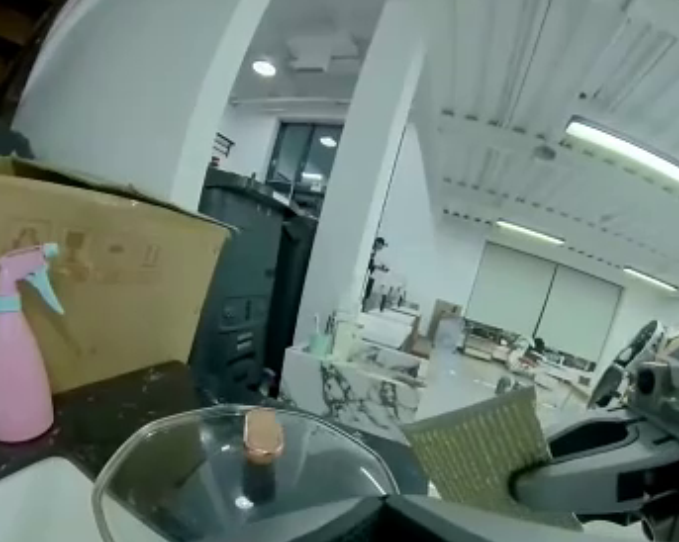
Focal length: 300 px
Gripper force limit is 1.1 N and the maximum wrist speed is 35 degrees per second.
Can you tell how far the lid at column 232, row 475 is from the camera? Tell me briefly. The depth is 257 mm.
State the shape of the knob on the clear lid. Oblong with rounded ends
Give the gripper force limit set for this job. The gripper force limit is 1.1 N.
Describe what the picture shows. A tilted view of a bright workshop-like room shows a clear lid, a pink spray bottle and a cardboard box in front, with dark bins, a marble-patterned surface and work tables behind.
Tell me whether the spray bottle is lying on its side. No, the spray bottle is standing upright.
